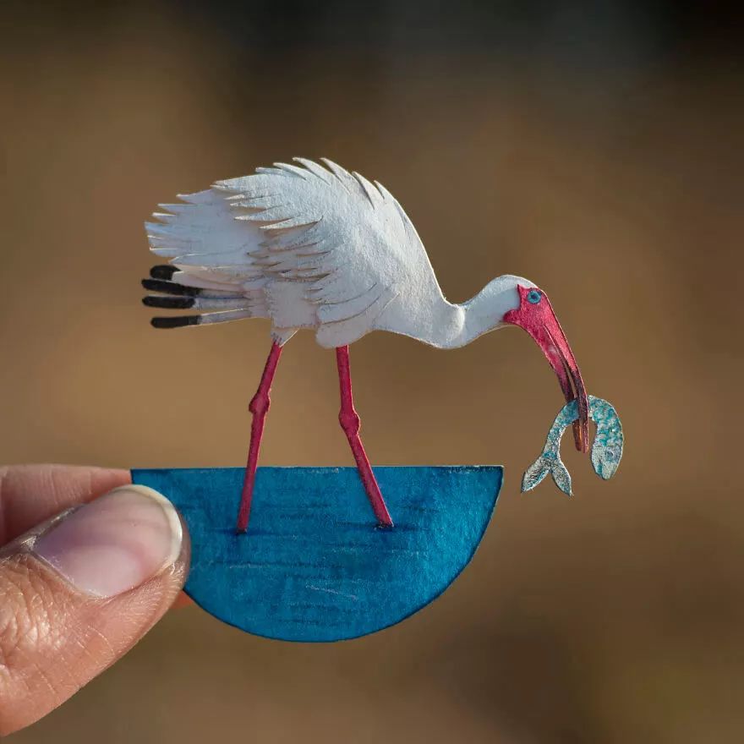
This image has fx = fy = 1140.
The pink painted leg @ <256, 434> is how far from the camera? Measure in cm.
13.6 cm
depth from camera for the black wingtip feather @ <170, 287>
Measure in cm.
13.7 cm
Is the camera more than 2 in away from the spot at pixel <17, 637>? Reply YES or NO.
YES
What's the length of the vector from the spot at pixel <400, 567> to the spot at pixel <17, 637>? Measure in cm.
4.3 cm
